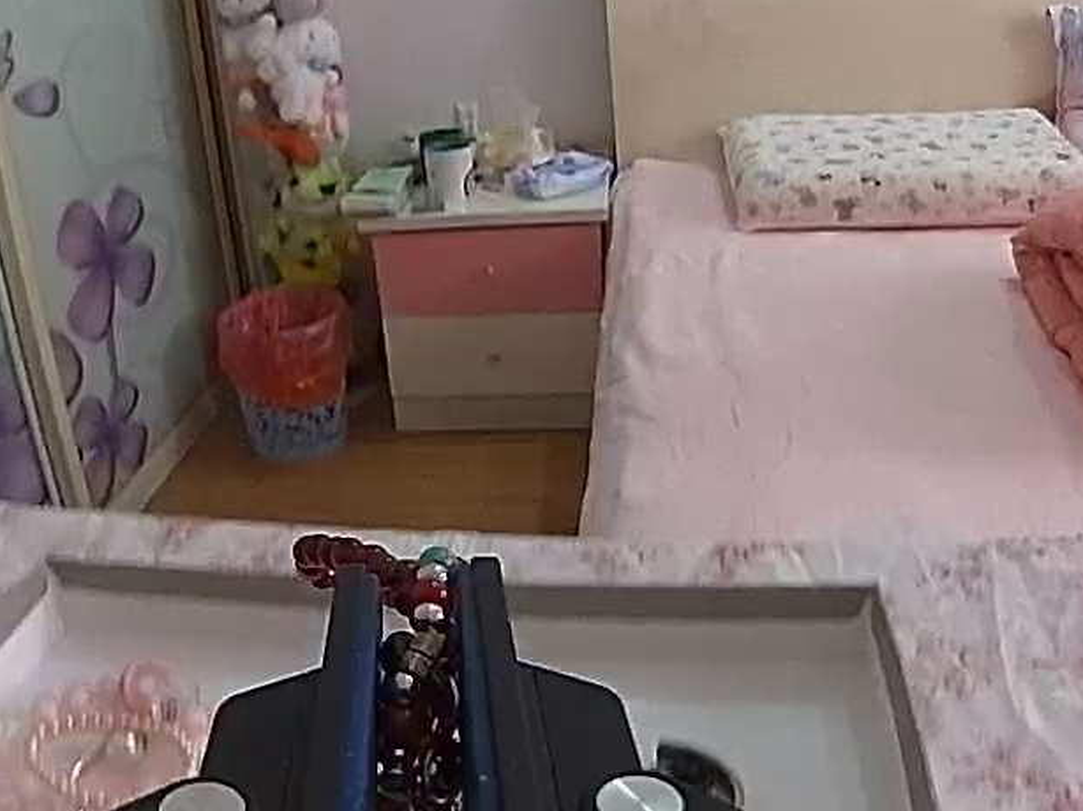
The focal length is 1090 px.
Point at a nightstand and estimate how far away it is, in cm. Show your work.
Pixel: (492, 295)
Edge pixels: (482, 193), (487, 429)
Apparent size = √((487 − 482)² + (429 − 193)²) = 236 px
True size ≈ 47.3 cm
Distance = focal length × true size / apparent size = 1090 × 47.3 / 236 = 218.5 cm
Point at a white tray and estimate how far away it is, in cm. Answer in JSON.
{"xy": [768, 676], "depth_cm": 35.5}
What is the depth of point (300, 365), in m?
2.081
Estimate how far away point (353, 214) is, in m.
2.110
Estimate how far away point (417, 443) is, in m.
2.166
